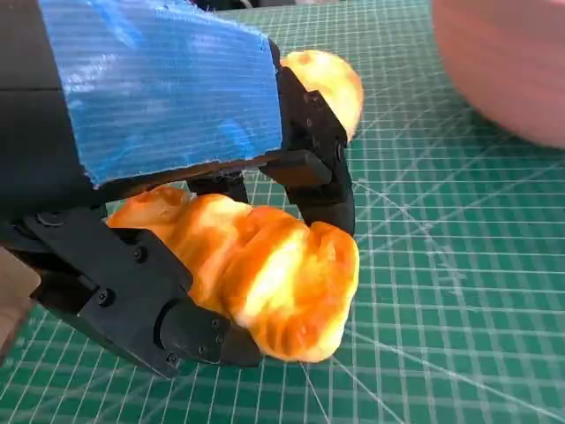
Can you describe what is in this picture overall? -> A black robotic gripper with a patch of blue tape is closed around a lumpy orange and yellow item that looks like a bread roll. It is above a green mat marked with pale lines. A similar-coloured rounded item sits behind the gripper, and part of a pink, rounded object like a bowl shows at the upper right.
camera to pixel column 401, row 352 distance pls -> 5.7 inches.
how far is it pixel column 455, row 385 to the bun at column 331, row 83 -> 6.4 inches.
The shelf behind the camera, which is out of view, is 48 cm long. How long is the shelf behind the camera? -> The shelf behind the camera is 48 cm long.
quick q: the bun at column 331, row 83 farther from cam than pixel column 455, row 385? -> Yes.
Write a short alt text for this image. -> A black robot gripper holds a bread-like item over a green gridded mat.
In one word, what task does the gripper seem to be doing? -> Grasping
